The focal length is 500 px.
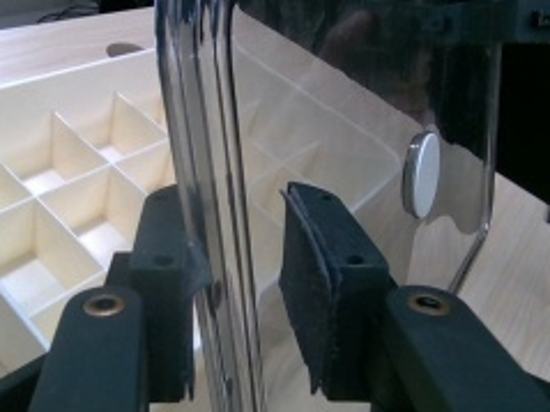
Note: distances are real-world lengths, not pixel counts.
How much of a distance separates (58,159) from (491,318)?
0.353m

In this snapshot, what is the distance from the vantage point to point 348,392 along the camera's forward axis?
0.277ft

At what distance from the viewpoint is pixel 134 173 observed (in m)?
0.328

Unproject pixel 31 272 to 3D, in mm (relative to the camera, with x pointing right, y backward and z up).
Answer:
(-146, -281, -41)

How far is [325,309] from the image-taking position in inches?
3.21

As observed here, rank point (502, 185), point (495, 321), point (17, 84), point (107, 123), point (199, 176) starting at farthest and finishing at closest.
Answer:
point (502, 185) → point (495, 321) → point (107, 123) → point (17, 84) → point (199, 176)

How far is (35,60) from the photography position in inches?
17.17

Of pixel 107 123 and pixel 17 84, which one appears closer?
pixel 17 84

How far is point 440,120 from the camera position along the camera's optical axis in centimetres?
29.0

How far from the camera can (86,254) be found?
0.256m

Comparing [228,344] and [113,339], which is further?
[228,344]

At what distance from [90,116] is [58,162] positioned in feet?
0.141

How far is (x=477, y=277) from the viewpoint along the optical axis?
45.8 cm

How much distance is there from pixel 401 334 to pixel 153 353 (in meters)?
0.037

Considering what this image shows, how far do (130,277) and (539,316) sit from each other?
0.450 meters

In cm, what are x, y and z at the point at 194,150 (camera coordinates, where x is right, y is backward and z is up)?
(-1.4, -8.3, 0.9)

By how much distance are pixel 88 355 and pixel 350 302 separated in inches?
1.57

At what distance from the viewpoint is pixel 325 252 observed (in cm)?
8.4

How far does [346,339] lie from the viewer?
0.265 ft

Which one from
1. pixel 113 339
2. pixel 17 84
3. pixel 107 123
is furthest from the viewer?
pixel 107 123

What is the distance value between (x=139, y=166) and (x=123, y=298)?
27.1 cm

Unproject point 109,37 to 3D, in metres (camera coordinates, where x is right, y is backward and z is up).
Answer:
(-0.180, -0.515, 0.183)

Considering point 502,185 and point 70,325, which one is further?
point 502,185
